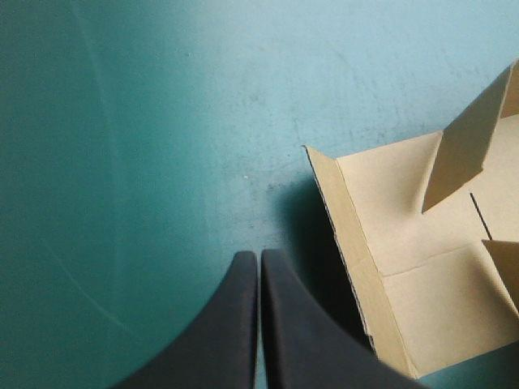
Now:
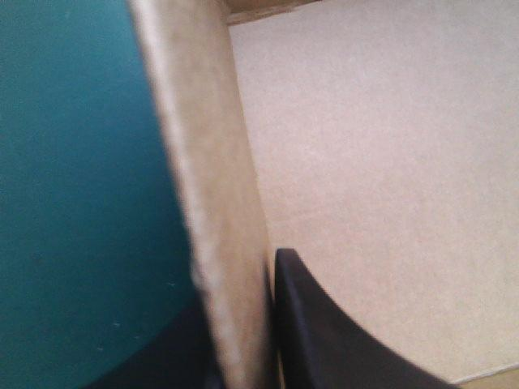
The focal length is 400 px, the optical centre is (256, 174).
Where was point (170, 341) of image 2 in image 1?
on the gripper
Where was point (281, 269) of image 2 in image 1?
on the gripper
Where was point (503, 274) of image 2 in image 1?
out of view
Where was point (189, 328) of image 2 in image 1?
on the gripper
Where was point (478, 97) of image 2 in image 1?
out of view
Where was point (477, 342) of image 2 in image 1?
out of view
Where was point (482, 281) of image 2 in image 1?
out of view
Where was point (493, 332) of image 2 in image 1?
out of view
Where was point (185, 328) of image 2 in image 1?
on the gripper
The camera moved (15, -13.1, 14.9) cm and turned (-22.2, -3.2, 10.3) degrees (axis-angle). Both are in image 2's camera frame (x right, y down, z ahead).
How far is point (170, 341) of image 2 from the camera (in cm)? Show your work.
In image 1: it moves with the camera, so can't triangulate
Depth by eye ≈ 7.2 cm
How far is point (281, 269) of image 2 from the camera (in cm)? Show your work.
In image 1: it moves with the camera, so can't triangulate
Depth by eye ≈ 10.2 cm
